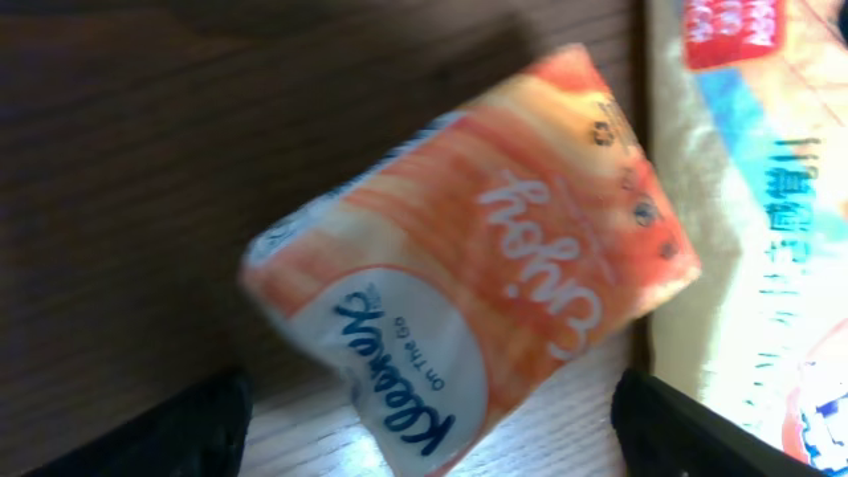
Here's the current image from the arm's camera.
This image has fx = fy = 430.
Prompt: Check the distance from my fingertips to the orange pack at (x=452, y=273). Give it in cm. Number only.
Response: 3.6

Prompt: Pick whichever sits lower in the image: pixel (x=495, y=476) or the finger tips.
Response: pixel (x=495, y=476)

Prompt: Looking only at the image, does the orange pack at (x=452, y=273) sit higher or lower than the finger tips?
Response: higher

